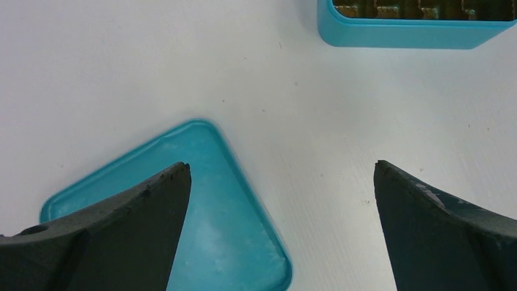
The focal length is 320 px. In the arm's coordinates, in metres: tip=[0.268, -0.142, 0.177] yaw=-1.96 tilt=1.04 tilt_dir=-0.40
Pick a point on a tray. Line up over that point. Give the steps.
Tray: pixel (231, 265)
Where the gripper would land: (279, 172)
Gap right in the image: about -0.045 m
Gap up in the image: about -0.088 m
Image right, in the arm's axes = (cos(yaw), sin(yaw)) = (cos(-1.96), sin(-1.96)) = (-0.379, -0.925)
Image up, in the arm's axes = (-sin(yaw), cos(yaw)) = (0.925, -0.379)
Move = gap right * image right + gap up * image up = -0.045 * (-0.379, -0.925) + (-0.088) * (0.925, -0.379) = (-0.064, 0.075) m
New position = tip + move = (0.268, -0.142) + (-0.064, 0.075) = (0.204, -0.067) m
Length of the move = sqrt((-0.064)^2 + 0.075^2) = 0.099 m
Lined up to begin with (within 0.02 m)? 0.099 >= 0.02, so no
